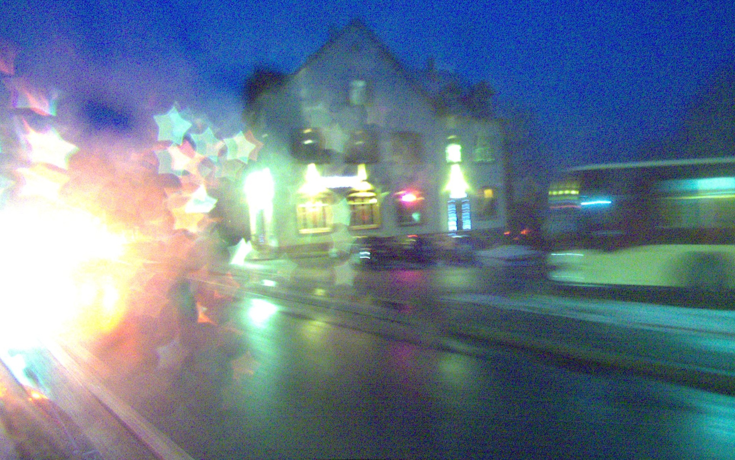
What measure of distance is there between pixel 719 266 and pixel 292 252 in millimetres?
19644

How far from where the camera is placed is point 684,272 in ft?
26.3

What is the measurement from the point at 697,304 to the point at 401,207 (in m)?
20.5

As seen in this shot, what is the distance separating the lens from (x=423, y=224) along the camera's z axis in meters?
27.4

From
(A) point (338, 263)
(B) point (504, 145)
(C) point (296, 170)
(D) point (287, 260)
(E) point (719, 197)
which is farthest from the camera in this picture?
(B) point (504, 145)

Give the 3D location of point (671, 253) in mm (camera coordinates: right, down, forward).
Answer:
(6565, 521, 8102)

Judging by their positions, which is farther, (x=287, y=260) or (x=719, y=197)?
(x=287, y=260)

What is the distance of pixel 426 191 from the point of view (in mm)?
27430

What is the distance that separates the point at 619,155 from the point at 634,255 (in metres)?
2.18

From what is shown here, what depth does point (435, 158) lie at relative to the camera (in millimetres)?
27782

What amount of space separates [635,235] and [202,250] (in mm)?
29704

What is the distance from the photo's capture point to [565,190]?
9.08 meters

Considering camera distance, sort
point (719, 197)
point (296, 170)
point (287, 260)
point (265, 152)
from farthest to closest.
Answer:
1. point (265, 152)
2. point (296, 170)
3. point (287, 260)
4. point (719, 197)

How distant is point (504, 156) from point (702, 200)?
78.2 ft

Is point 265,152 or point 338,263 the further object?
point 265,152

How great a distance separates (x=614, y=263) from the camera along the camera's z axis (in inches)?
334

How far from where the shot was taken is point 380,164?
26017 millimetres

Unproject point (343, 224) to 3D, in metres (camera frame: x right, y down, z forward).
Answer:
(-1.20, -0.30, 24.99)

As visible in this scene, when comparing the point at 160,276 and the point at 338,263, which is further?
the point at 338,263

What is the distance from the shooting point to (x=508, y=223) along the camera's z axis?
3087 cm

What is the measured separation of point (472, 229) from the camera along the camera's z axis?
2958cm

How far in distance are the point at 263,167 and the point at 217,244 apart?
8857mm

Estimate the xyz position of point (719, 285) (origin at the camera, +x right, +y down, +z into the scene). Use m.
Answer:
(7.32, 1.13, 7.82)
